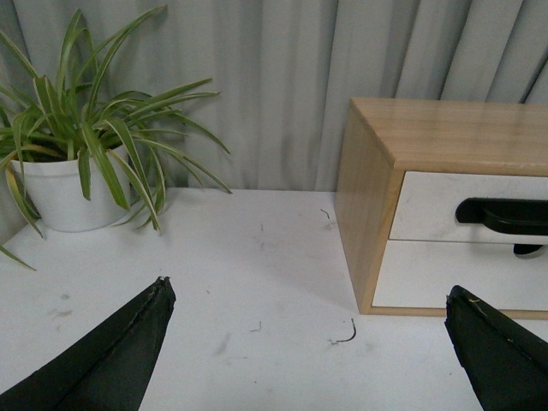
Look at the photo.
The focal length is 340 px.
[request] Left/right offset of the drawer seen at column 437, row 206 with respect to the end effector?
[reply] Right 6.1 in.
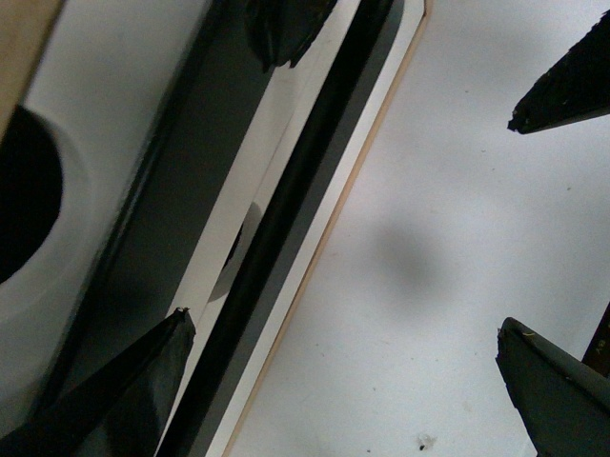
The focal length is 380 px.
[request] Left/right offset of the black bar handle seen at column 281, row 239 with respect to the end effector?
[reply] Left 0.5 in.
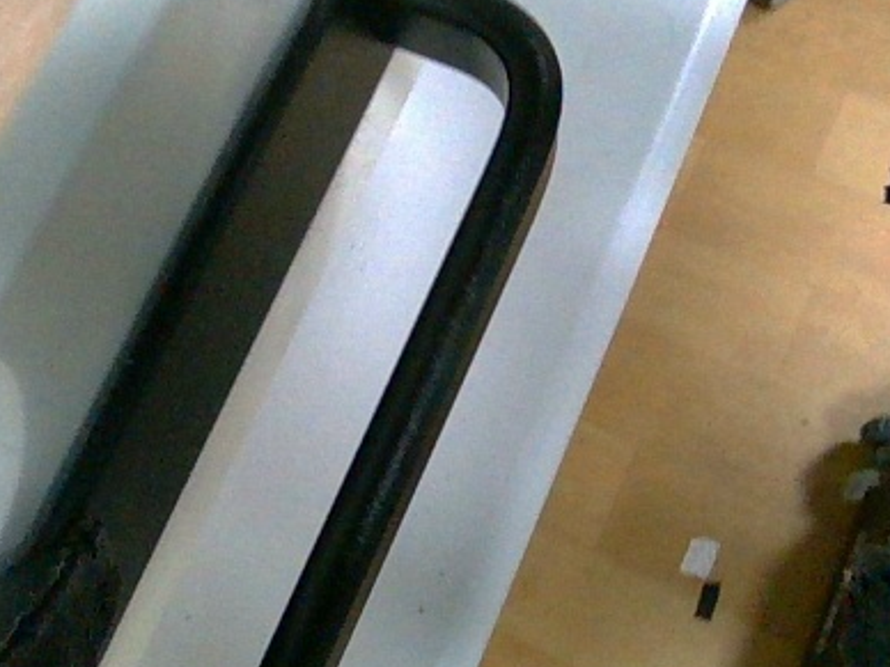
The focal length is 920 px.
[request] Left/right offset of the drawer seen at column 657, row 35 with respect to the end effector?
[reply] Right 3.1 in.
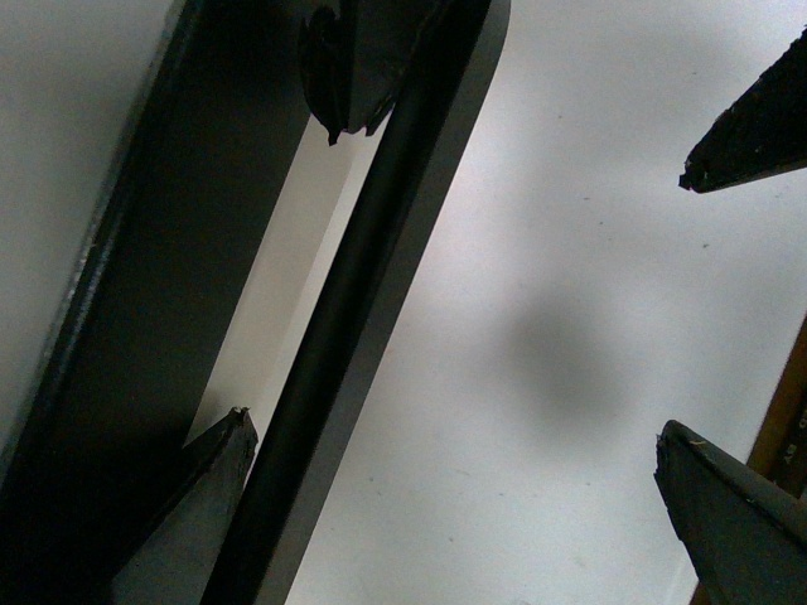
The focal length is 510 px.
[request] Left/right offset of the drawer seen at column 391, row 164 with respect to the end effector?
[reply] Left 0.4 in.
